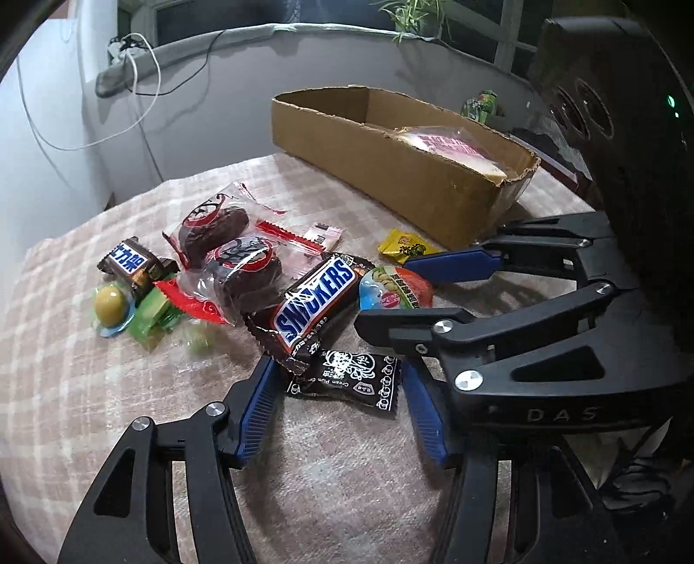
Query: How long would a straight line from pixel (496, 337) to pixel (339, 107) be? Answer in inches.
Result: 13.5in
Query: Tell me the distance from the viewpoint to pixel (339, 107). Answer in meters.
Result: 0.294m
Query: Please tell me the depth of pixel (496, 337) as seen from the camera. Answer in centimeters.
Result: 6.9cm
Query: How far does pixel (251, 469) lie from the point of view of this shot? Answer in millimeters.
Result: 86mm
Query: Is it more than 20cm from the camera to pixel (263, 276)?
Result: no
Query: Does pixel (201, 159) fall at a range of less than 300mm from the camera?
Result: no
